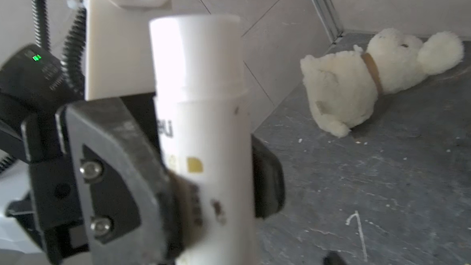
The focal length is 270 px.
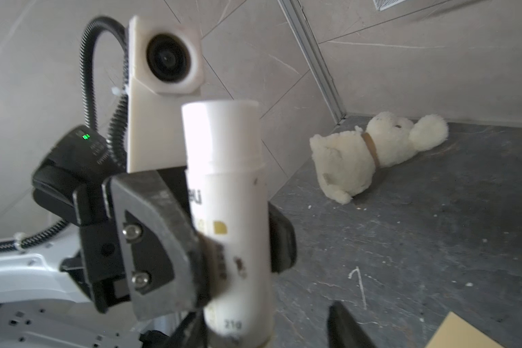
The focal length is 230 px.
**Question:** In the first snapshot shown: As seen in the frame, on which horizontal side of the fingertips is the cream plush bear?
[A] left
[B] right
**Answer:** [B] right

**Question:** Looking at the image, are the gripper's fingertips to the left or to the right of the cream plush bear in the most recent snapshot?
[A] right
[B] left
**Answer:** [B] left

